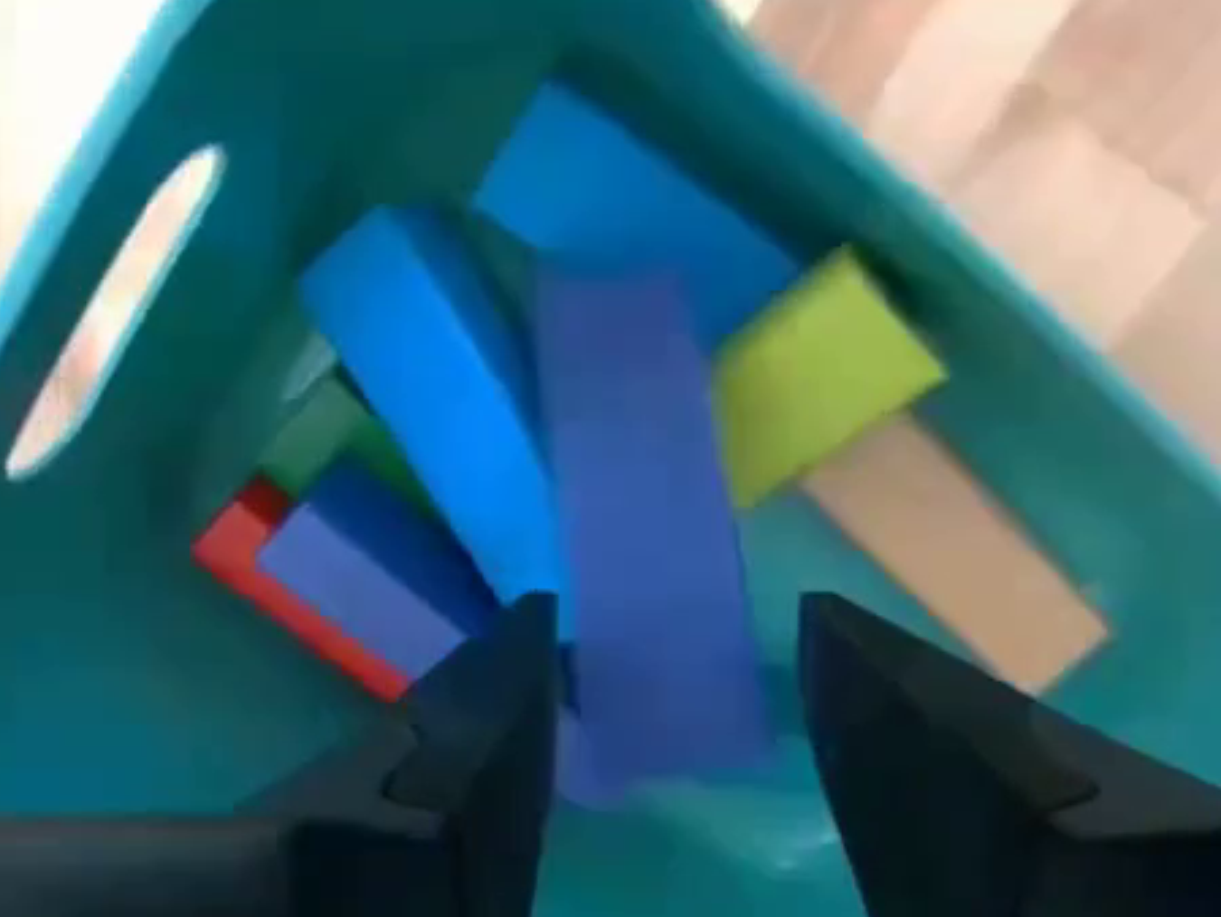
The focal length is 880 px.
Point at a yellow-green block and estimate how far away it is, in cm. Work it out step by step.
Pixel: (826, 373)
Edge pixels: (750, 324), (845, 443)
Size in the image = √((845 - 750)² + (443 - 324)²) = 152 px
Actual size ≈ 2.4 cm
Distance = focal length · actual size / size in the image = 880 · 2.4 / 152 = 13.9 cm
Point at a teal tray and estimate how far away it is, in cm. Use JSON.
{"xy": [14, 611], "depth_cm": 12.2}
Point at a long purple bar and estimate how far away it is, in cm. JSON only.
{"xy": [649, 503], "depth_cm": 10.8}
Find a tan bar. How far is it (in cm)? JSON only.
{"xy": [967, 562], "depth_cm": 18.4}
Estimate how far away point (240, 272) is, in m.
0.127
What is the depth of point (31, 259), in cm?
8.2
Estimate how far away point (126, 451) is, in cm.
13.6
